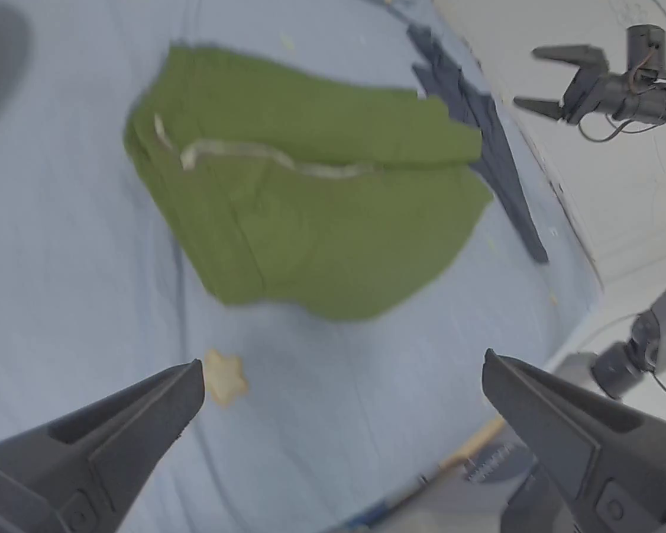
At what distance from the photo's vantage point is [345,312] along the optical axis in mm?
267

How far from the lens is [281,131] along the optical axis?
254 mm

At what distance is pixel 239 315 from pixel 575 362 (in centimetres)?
54.6

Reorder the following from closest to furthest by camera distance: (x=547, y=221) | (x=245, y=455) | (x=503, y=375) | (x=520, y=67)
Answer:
1. (x=503, y=375)
2. (x=245, y=455)
3. (x=547, y=221)
4. (x=520, y=67)

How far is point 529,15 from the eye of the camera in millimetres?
760

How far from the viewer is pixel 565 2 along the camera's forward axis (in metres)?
0.637

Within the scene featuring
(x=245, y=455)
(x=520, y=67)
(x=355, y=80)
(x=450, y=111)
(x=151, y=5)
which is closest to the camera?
(x=245, y=455)

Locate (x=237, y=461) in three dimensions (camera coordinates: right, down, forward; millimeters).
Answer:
(-64, 134, 191)

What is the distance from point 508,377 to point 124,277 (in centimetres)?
22.3

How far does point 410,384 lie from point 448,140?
0.371 m

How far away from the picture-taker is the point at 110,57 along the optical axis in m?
0.219

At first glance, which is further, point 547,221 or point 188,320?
point 547,221

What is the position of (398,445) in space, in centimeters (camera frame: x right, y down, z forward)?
(5.7, 16.3, 25.9)

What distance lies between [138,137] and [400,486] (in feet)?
1.155

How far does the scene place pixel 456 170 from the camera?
1.544 feet

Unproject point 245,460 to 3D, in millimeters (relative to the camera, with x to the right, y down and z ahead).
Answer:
(-59, 135, 194)

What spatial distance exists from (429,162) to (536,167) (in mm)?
640

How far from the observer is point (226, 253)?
0.179m

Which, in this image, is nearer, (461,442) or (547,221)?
(461,442)

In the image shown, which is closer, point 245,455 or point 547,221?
point 245,455

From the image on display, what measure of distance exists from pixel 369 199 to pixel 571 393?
0.287m

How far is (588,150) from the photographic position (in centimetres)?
72.8

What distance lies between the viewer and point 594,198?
2.421 ft
